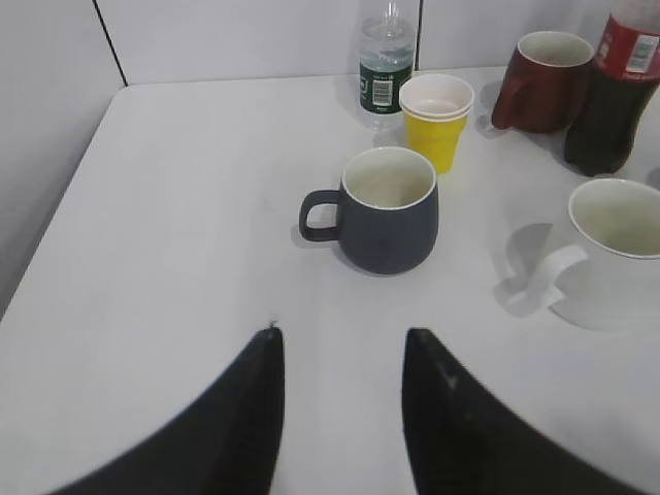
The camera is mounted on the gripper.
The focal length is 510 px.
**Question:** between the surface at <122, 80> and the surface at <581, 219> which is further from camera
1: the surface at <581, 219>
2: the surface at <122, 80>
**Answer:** 2

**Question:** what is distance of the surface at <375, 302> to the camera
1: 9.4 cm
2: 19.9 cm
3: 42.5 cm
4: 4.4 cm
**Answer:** 3

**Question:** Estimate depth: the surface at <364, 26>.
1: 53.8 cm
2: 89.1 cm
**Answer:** 1

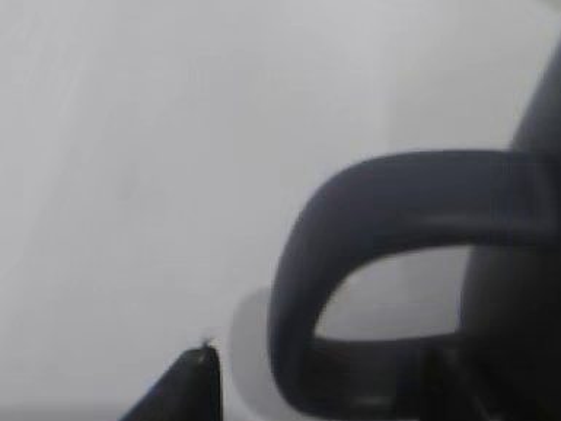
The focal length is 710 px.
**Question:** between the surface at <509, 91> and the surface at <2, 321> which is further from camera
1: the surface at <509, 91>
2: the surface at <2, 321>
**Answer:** 1

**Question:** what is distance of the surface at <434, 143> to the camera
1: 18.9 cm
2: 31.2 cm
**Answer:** 1

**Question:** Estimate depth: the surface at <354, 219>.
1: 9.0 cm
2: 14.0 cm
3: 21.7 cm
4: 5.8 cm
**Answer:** 1

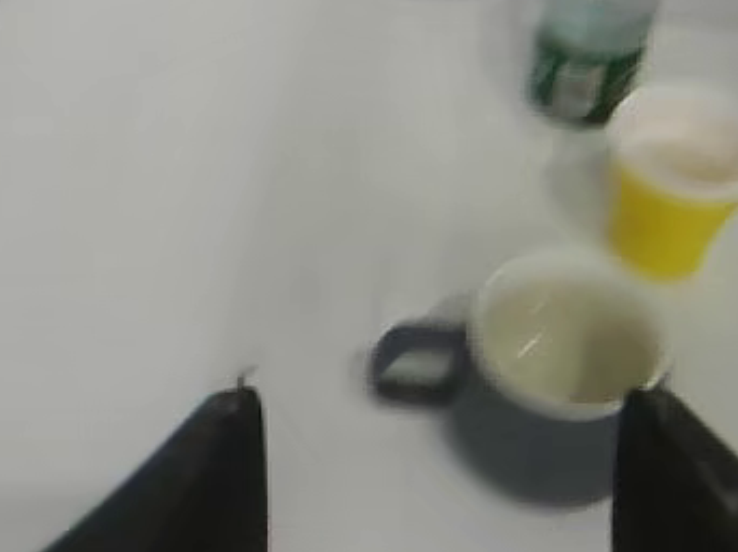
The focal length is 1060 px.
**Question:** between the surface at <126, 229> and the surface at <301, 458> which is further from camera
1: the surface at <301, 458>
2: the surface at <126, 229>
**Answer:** 2

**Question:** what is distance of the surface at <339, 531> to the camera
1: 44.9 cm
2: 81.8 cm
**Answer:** 1

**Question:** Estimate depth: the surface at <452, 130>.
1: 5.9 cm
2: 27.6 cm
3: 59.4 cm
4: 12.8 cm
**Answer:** 3

